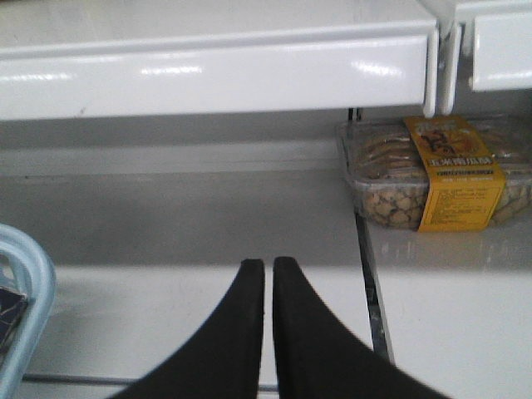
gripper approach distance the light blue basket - 15.5 cm
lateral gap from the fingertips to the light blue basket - 16.6 cm to the left
